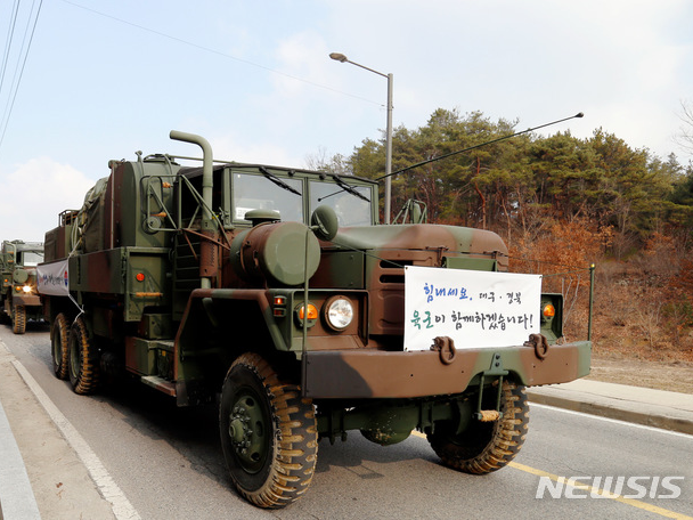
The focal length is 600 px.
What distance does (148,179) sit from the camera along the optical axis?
19.6 feet

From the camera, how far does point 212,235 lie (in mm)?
5128

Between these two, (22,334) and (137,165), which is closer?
(137,165)

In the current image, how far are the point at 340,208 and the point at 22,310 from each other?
523 inches

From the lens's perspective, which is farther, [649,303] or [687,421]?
[649,303]

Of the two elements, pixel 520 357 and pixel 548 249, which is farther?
pixel 548 249

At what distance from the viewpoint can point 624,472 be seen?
5.05 metres

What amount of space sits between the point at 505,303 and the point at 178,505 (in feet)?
8.77

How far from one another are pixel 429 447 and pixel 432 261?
7.66 feet

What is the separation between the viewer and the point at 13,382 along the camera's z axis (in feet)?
27.8

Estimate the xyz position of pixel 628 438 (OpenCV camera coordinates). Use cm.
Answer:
(291, 184, 618)

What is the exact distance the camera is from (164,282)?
6.13 meters

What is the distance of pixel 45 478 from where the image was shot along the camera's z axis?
4455 mm

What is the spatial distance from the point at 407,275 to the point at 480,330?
2.36 feet

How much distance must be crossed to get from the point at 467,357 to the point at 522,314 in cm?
83

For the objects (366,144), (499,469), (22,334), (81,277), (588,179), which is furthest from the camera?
(366,144)

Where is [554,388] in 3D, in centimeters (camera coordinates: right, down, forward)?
(298, 184, 858)

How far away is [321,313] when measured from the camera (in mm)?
3747

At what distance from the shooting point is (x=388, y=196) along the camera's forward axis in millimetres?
11585

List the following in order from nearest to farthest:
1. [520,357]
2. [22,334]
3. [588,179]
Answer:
[520,357], [22,334], [588,179]

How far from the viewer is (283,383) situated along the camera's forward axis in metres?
3.88

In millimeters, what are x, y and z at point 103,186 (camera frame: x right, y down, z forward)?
(-3102, -937, 7590)

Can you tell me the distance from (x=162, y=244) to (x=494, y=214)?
27764mm
